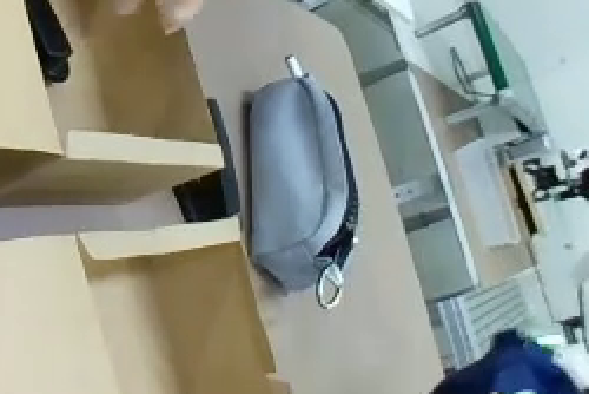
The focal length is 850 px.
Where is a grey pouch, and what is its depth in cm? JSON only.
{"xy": [305, 197], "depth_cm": 76.3}
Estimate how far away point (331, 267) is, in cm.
83.0
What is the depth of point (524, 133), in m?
2.90
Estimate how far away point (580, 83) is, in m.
3.10
